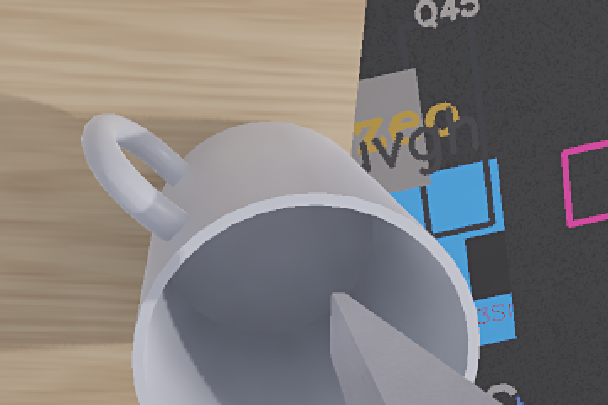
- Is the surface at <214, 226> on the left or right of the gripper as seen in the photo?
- Right
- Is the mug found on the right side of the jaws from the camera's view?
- Yes
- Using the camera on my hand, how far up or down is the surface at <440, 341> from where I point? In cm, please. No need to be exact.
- 3 centimeters down
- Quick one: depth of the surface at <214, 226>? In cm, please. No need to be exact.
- 18 centimeters
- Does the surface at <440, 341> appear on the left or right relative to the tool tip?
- Right
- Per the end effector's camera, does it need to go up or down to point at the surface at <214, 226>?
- Up
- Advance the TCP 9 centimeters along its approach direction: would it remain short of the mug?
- Yes
